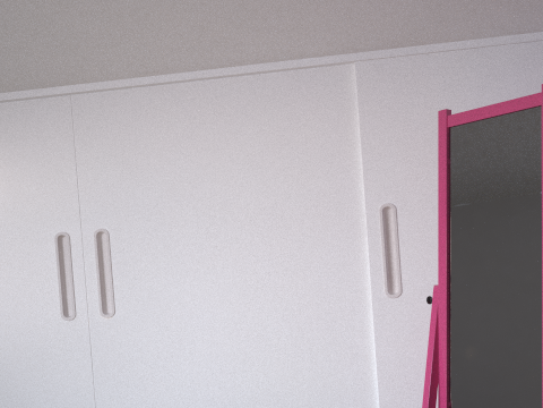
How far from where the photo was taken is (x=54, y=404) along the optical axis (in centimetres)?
398

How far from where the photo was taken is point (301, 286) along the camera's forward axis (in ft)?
12.4

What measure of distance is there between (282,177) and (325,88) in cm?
36

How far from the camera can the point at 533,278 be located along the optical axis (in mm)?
3062

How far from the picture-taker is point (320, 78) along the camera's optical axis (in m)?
3.82

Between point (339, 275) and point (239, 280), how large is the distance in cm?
39

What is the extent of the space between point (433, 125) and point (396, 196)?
0.95 ft

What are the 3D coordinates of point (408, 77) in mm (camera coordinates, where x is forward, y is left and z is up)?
(3723, -505, 458)

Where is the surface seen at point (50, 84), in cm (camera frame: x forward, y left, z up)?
(401, 85, 45)

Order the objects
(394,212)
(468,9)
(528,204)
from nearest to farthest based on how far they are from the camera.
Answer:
(528,204), (468,9), (394,212)

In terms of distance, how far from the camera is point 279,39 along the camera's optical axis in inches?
144

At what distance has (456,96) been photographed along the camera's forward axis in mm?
3677

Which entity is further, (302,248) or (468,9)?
(302,248)

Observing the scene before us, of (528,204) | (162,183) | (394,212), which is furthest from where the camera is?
(162,183)

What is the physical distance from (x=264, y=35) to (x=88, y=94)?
81 cm

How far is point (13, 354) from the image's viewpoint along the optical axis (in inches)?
159

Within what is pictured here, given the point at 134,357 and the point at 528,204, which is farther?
the point at 134,357

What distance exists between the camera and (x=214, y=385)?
3.83 metres

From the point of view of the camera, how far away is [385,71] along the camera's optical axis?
12.3 ft

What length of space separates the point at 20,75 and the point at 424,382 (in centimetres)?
191

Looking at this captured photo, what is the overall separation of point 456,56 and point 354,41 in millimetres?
374

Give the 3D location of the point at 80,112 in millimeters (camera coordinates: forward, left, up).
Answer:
(4031, 740, 348)

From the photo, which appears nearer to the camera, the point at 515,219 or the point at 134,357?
the point at 515,219
